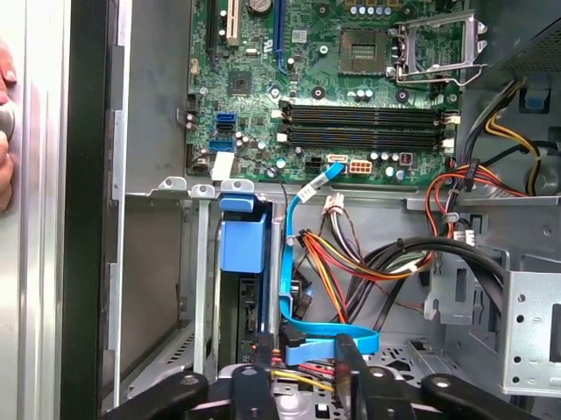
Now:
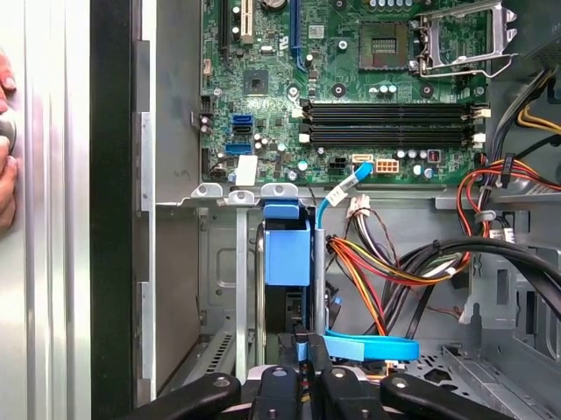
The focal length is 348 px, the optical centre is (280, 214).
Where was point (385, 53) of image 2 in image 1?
[364, 59]
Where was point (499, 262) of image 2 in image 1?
[458, 261]
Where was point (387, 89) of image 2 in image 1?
[364, 93]
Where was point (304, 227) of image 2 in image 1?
[258, 220]
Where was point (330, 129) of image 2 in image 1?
[308, 130]
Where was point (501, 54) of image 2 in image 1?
[472, 64]
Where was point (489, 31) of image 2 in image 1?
[463, 42]
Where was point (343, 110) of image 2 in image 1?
[321, 112]
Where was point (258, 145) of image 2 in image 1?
[239, 143]
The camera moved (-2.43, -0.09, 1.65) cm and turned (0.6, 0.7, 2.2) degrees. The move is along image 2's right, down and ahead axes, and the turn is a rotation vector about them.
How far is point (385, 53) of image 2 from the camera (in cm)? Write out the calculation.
Same point in image 1: (364, 59)
Lens distortion: small
Corrected for the turn = (364, 59) rotated by (-0.6, -0.7, -2.2) degrees = (353, 61)
Disparity in x = 353 - 385 = -32 px
Pixels from centre = 353 - 280 = 73 px
Depth = (focal length · move right - pixels from centre · move ahead) / disparity = (348 · (-2.43) - 73 · 1.65) / (-32) = (-845.64 - 120.45) / (-32) = -966.09 / (-32) = 30.2 cm
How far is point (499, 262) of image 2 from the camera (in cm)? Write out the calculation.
Same point in image 1: (458, 261)
Lens distortion: small
Corrected for the turn = (458, 261) rotated by (-0.6, -0.7, -2.2) degrees = (455, 258)
Disparity in x = 455 - 499 = -44 px
Pixels from centre = 455 - 280 = 175 px
Depth = (focal length · move right - pixels from centre · move ahead) / disparity = (348 · (-2.43) - 175 · 1.65) / (-44) = (-845.64 - 288.75) / (-44) = -1134.39 / (-44) = 25.8 cm
